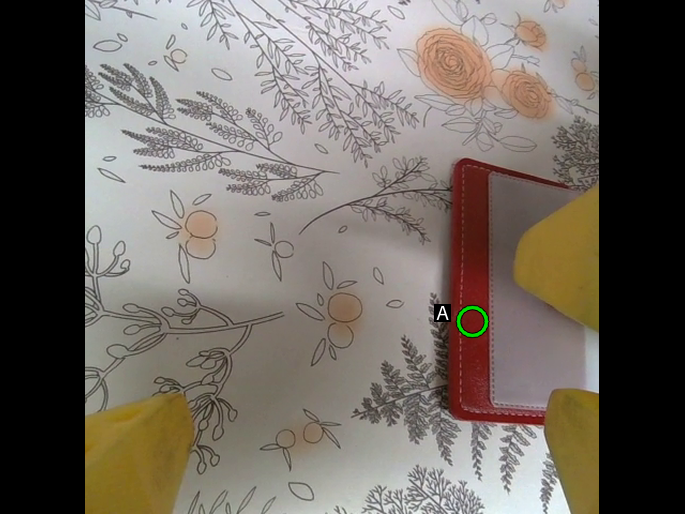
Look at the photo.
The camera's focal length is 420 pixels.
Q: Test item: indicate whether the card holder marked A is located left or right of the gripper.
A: right
